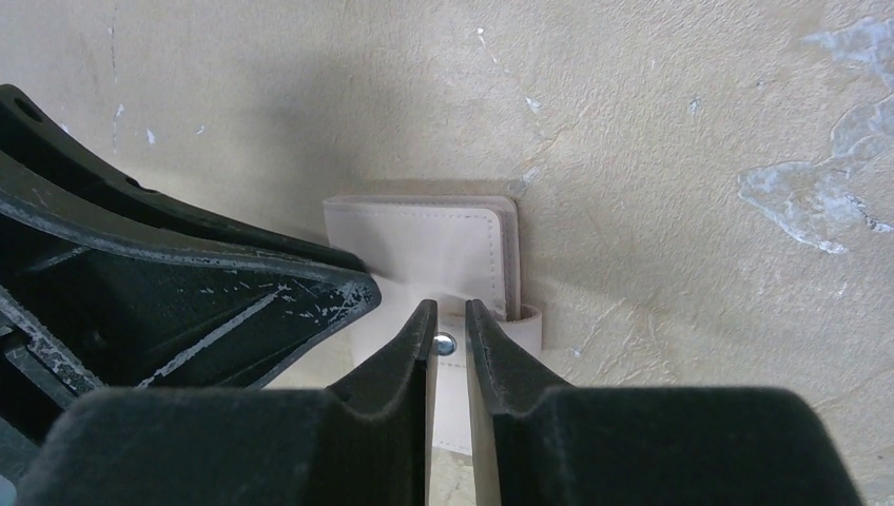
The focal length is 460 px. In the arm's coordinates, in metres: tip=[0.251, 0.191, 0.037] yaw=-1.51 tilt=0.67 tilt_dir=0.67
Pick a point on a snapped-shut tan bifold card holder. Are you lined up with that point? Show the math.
Snapped-shut tan bifold card holder: at (435, 242)
Where the gripper would land if lowered straight down: (468, 290)
Error right in the image ≈ -0.012 m
Error up in the image ≈ 0.016 m
Image right, in the arm's axes = (cos(yaw), sin(yaw)) = (cos(-1.51), sin(-1.51)) = (0.061, -0.998)
Image up, in the arm's axes = (-sin(yaw), cos(yaw)) = (0.998, 0.061)
Move = error right × image right + error up × image up = -0.012 × (0.061, -0.998) + 0.016 × (0.998, 0.061) = (0.015, 0.013) m
New position = tip + move = (0.251, 0.191) + (0.015, 0.013) = (0.266, 0.204) m
Length of the move = √(0.015² + 0.013²) = 0.01985 m
Lined up (within 0.02 m)? 0.01985 < 0.02, so yes
